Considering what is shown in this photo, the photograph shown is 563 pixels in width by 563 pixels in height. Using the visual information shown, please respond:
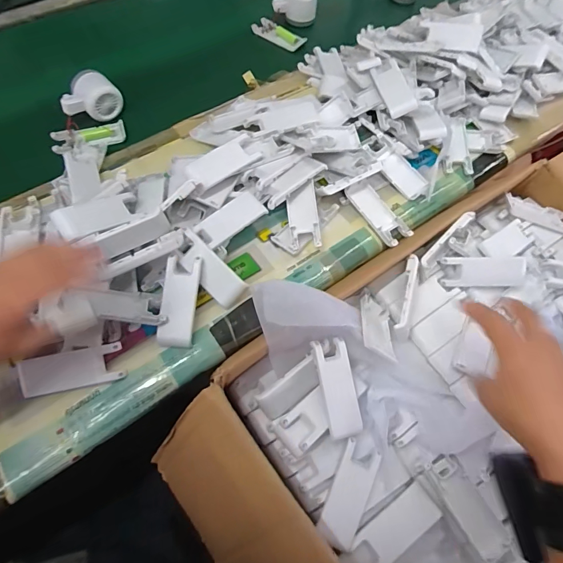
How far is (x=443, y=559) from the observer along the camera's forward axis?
0.397 metres

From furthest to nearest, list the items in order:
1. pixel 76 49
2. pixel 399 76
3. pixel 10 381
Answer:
pixel 76 49
pixel 399 76
pixel 10 381

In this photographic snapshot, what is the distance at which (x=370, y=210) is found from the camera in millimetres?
540

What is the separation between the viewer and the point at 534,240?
1.810ft

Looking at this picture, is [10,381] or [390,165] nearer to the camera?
[10,381]

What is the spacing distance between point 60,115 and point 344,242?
49.2 centimetres

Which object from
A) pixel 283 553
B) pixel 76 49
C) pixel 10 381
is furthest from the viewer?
pixel 76 49

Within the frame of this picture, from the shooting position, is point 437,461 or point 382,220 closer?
point 437,461

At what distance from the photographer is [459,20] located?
24.86 inches

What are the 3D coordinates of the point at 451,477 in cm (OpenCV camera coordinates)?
(18.0, 20.7, 41.8)

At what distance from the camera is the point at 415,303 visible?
501 mm

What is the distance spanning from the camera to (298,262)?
1.652 ft

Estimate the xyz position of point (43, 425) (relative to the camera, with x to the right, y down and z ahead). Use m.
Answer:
(-0.242, 0.146, 0.400)

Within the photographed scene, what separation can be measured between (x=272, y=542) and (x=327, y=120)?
0.534 m

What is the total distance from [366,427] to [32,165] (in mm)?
623

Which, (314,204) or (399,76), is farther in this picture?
(399,76)

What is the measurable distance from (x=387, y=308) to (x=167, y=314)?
0.870ft

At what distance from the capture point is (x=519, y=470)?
11.54 inches

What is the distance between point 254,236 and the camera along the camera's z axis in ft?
1.721

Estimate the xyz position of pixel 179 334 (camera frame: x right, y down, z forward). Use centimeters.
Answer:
(-11.3, 5.8, 43.6)

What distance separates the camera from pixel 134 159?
57.3 centimetres

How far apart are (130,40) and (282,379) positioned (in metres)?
0.740

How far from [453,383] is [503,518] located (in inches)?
5.61
